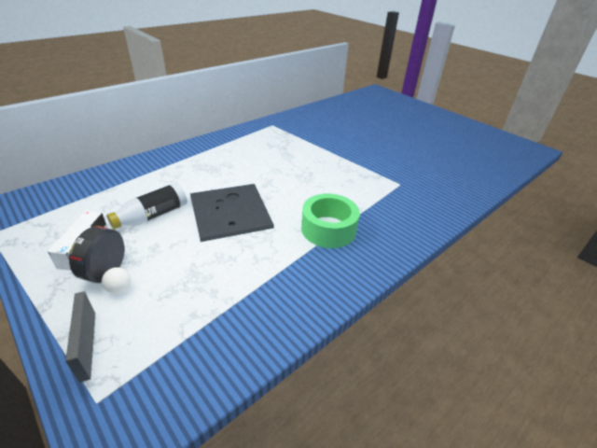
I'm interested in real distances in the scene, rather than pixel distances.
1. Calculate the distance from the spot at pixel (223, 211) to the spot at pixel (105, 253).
22.8 cm
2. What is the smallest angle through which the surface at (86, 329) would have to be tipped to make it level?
90 degrees
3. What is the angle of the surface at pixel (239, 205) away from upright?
90 degrees
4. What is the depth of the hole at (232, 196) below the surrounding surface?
0.4 cm
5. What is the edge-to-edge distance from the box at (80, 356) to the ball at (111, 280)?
3.0 cm
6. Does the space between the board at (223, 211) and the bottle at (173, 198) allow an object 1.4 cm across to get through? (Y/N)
N
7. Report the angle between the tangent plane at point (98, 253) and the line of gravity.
0 degrees
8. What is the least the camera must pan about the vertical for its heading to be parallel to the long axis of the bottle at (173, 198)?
45 degrees
